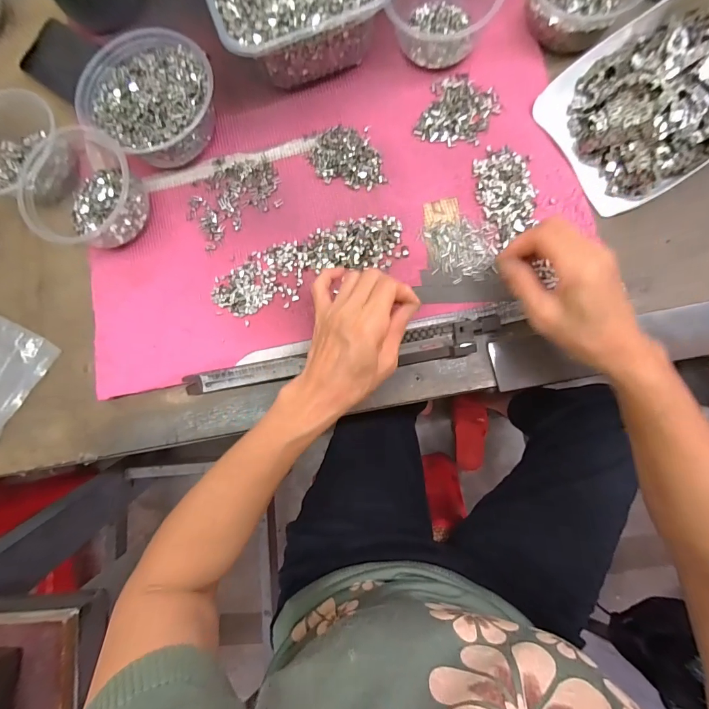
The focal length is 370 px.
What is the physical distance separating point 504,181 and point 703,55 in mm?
182

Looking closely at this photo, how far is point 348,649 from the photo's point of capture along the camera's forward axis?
24.9 centimetres

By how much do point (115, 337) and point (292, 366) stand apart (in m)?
0.197

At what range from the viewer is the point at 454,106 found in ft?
1.273

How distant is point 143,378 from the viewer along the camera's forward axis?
386 mm

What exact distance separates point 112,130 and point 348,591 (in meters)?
0.538

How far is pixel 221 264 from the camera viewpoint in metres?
0.392

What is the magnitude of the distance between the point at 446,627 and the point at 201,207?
17.96 inches

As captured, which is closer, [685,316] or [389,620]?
[389,620]

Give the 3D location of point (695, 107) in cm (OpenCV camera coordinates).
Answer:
(30.5, -22.1, 33.2)

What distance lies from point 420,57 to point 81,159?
394 mm

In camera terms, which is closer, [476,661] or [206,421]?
[476,661]

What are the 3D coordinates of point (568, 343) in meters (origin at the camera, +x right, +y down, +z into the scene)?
(0.164, -0.008, 0.284)

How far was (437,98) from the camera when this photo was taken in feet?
1.297

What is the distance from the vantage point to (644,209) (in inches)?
14.48

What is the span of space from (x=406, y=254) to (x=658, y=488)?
0.294m

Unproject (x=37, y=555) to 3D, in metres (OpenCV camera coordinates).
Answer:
(-0.565, 0.359, 0.661)

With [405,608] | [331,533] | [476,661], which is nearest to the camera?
[476,661]

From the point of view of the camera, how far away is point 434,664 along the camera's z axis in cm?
25.4

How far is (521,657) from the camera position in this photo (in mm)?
257

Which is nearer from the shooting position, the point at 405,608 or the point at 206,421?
the point at 405,608

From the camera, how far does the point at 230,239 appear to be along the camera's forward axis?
398mm

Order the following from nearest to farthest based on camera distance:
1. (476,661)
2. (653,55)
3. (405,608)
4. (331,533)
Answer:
(476,661), (405,608), (653,55), (331,533)
